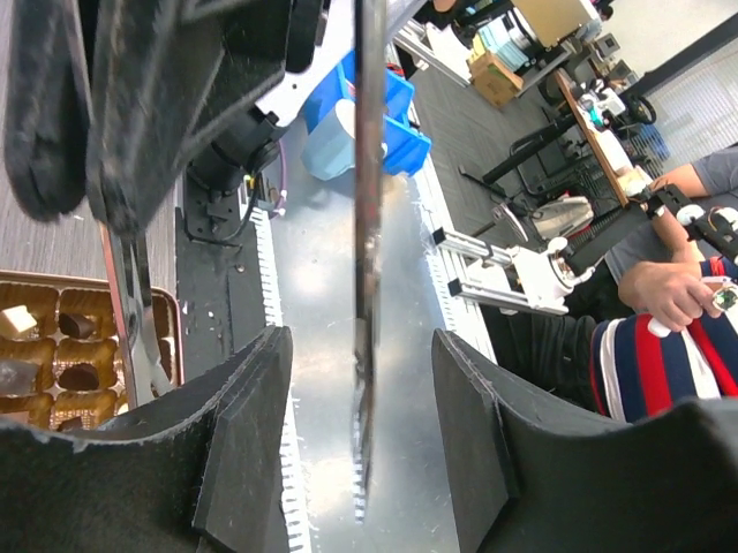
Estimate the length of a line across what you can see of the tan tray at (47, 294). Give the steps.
Actual size ≈ 11.6 cm
Opposite edges: (63, 277), (63, 422)
Size in the image = 422 − 277 = 145 px
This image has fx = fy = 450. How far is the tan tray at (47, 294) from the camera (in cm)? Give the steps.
Depth = focal length × actual size / size in the image = 450 × 11.6 / 145 = 36.0 cm
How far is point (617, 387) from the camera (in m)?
0.97
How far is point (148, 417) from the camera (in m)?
0.07
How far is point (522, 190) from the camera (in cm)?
404.4
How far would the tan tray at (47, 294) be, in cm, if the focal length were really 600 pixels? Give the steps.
Depth = focal length × actual size / size in the image = 600 × 11.6 / 145 = 48.0 cm
